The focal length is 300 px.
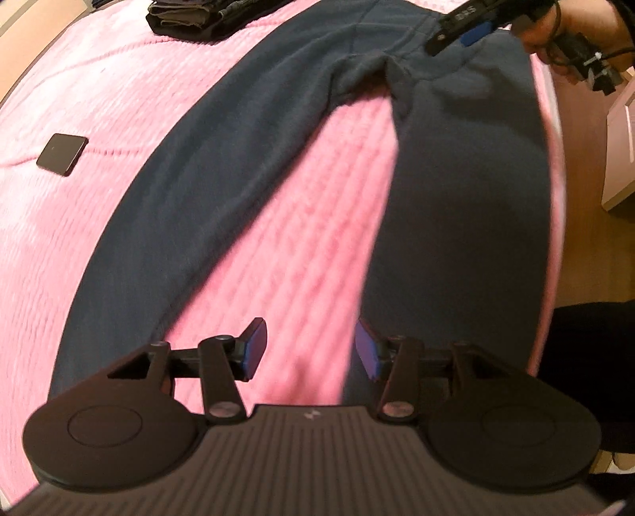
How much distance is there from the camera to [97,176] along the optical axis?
1.006 feet

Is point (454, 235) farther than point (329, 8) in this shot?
No

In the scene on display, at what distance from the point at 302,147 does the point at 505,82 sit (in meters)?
0.301

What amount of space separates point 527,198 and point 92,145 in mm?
575

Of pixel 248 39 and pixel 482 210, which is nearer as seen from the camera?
pixel 482 210

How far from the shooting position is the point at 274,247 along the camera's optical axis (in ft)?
0.826

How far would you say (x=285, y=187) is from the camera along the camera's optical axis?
26.8cm

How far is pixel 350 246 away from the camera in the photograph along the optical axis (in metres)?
0.245

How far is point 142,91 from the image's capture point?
0.350 meters

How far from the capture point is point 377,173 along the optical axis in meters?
0.264

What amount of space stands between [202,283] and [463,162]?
0.272 m

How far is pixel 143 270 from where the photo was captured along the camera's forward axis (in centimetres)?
25.6

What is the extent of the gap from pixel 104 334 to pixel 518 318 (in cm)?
39.6

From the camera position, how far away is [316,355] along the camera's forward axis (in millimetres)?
221

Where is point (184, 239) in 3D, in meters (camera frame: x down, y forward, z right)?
(-0.019, 0.261, -0.126)

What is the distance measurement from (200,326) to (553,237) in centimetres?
34.8

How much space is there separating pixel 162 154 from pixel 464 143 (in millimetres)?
332

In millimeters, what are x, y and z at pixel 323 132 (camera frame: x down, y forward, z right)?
(-130, 284, 7)

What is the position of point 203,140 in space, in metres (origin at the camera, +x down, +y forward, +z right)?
(-0.133, 0.295, -0.126)

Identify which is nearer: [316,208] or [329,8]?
[316,208]

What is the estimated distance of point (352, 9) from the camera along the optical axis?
360 millimetres
